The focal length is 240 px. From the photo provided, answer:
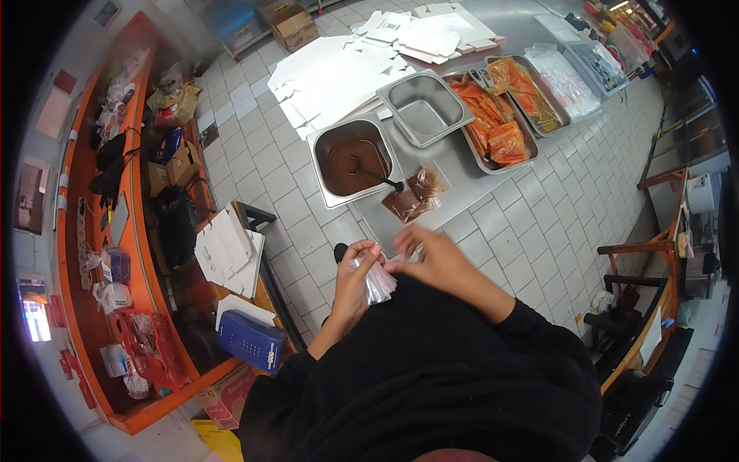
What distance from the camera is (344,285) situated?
0.363 metres

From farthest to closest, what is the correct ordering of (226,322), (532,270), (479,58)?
(532,270) → (226,322) → (479,58)

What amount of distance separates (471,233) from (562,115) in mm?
881

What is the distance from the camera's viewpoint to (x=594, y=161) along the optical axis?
4.542 feet

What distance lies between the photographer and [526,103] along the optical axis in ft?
1.805

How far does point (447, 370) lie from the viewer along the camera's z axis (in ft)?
0.555

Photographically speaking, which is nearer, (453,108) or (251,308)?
(453,108)

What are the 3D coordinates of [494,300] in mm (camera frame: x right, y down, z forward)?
(172, 107, 301)

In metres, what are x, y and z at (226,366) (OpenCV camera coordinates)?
(-0.701, 0.664, 0.807)

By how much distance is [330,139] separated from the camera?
54.1cm

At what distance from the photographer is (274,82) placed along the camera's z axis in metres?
0.585

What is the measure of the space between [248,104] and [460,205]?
185.3cm

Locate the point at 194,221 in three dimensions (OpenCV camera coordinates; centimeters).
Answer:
(-110.3, -2.5, 114.1)

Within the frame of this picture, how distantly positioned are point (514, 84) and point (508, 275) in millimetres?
1135

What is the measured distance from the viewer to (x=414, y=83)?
19.93 inches

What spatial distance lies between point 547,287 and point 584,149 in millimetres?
1293

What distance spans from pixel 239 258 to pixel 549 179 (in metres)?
2.000

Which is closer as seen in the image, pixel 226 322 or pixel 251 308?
pixel 226 322

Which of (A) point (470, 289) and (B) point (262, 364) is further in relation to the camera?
(B) point (262, 364)

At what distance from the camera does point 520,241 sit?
1330 mm

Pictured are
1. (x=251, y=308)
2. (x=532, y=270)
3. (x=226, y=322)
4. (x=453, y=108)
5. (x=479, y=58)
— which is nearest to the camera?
(x=453, y=108)

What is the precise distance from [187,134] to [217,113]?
33.6cm

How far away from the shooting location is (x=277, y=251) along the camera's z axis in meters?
1.408
